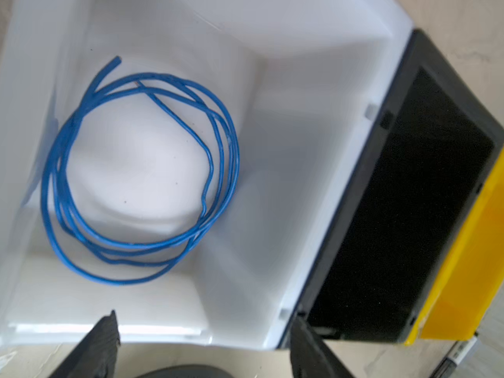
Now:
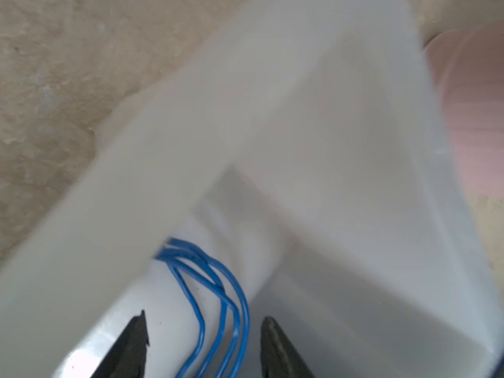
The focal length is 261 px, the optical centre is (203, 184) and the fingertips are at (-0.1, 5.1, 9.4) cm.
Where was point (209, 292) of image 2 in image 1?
[194, 109]
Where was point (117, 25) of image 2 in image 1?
out of view
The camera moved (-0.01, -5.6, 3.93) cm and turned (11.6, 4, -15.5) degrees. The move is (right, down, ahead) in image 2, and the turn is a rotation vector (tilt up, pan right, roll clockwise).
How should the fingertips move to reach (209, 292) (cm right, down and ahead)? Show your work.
Same point in image 1: (194, 109)
Lens distortion: small, but non-square pixels can throw off triangulation
Estimated depth ≈ 12.5 cm
Right of the camera ≈ 0.3 cm
Down from the camera ≈ 4.8 cm
From the fingertips = (right, down, depth) - fingertips = (0.3, 4.8, 12.5) - (-0.1, 5.1, 9.4) = (0.4, -0.3, 3.1) cm
Between the fingers? no
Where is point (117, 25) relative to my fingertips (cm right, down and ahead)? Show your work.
Same point in image 1: out of view, so can't triangulate
Estimated depth ≈ 9.2 cm
Right of the camera ≈ -3.0 cm
Down from the camera ≈ -5.2 cm
From the fingertips = (right, down, depth) - fingertips = (-3.0, -5.2, 9.2) - (-0.1, 5.1, 9.4) = (-2.9, -10.3, -0.2) cm
Between the fingers? no
